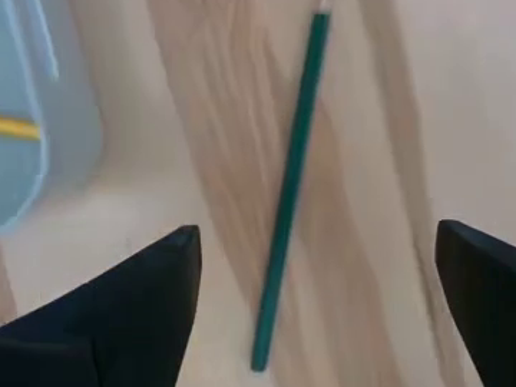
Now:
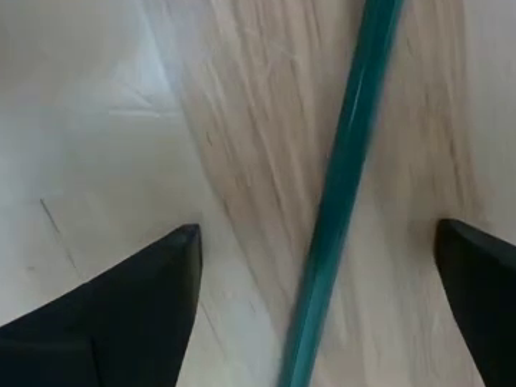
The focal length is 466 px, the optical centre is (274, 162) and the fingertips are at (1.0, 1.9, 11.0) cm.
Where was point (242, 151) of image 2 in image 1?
[231, 207]
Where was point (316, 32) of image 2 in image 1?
[267, 149]
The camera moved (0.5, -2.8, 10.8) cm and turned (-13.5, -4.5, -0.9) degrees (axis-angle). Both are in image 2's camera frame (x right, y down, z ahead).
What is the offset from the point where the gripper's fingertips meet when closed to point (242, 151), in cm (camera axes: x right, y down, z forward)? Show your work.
Match in image 1: (231, 207)
Lens distortion: small
Without the rotation = (231, 207) rotated by (13.5, 4.5, 0.9) degrees = (268, 96)
Parallax in y = 96 - 151 = -55 px
Pixels from centre = 96 - 162 = -66 px
Depth = (focal length * move down - pixels from centre * move ahead) / parallax = (466 * (-2.8) - (-66) * 10.8) / (-55) = (-1304.8 - (-712.8)) / (-55) = -592 / (-55) = 10.8 cm
Right of the camera = (x - centre x) * depth / focal length = (242 - 274) * 10.8 / 466 = -0.7 cm
Down from the camera = (y - centre y) * depth / focal length = (151 - 162) * 10.8 / 466 = -0.3 cm
Offset = (right, down, depth) - fingertips = (-0.7, -0.3, 10.8) - (1.0, 1.9, 11.0) = (-1.7, -2.2, -0.2) cm
Between the fingers? no
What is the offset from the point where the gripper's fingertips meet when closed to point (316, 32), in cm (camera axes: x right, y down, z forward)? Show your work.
Match in image 1: (267, 149)
Lens distortion: small
Without the rotation = (267, 149) rotated by (13.5, 4.5, 0.9) degrees = (305, 36)
Parallax in x = 305 - 316 = -11 px
Pixels from centre = 305 - 274 = 31 px
Depth = (focal length * move right - pixels from centre * move ahead) / parallax = (466 * 0.5 - 31 * 10.8) / (-11) = (233 - 334.8) / (-11) = -101.8 / (-11) = 9.3 cm
Right of the camera = (x - centre x) * depth / focal length = (316 - 274) * 9.3 / 466 = 0.8 cm
Down from the camera = (y - centre y) * depth / focal length = (32 - 162) * 9.3 / 466 = -2.6 cm
Offset = (right, down, depth) - fingertips = (0.8, -2.6, 9.3) - (1.0, 1.9, 11.0) = (-0.2, -4.5, -1.7) cm
Between the fingers? no
